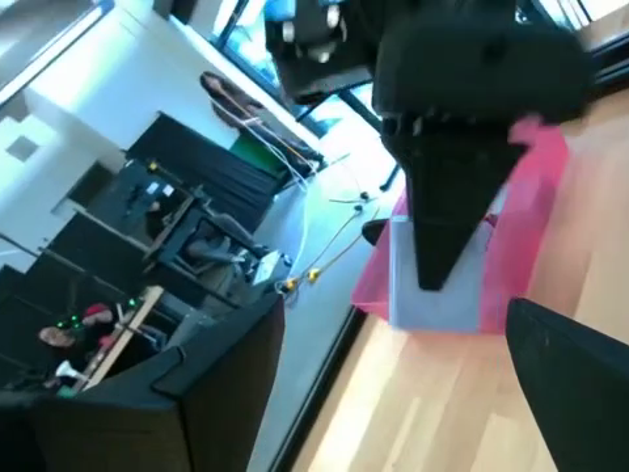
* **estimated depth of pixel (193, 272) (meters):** 3.61
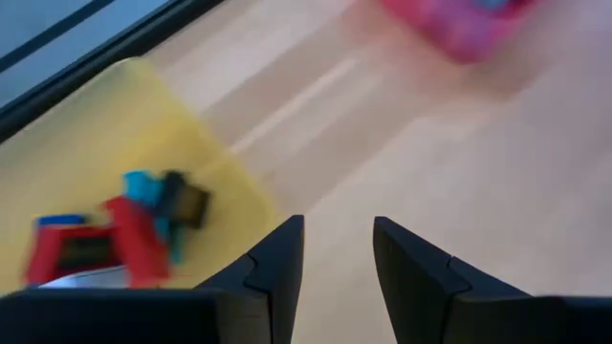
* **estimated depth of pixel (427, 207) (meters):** 0.27
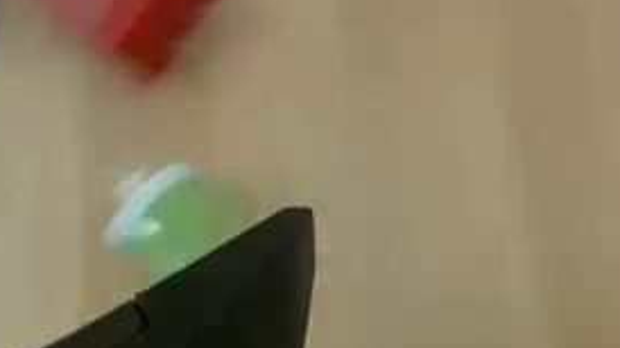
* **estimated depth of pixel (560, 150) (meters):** 0.21
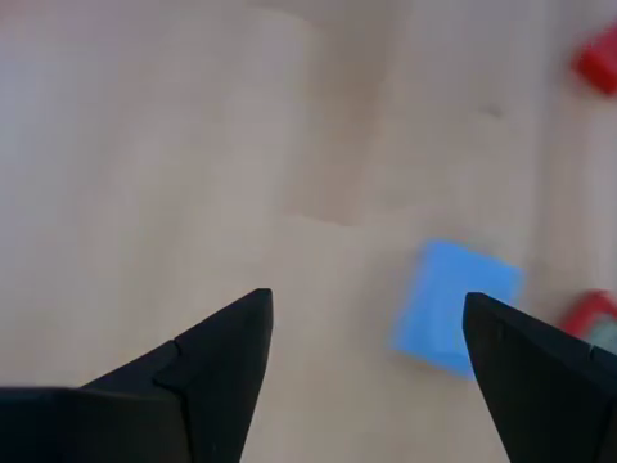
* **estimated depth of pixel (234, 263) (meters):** 0.23
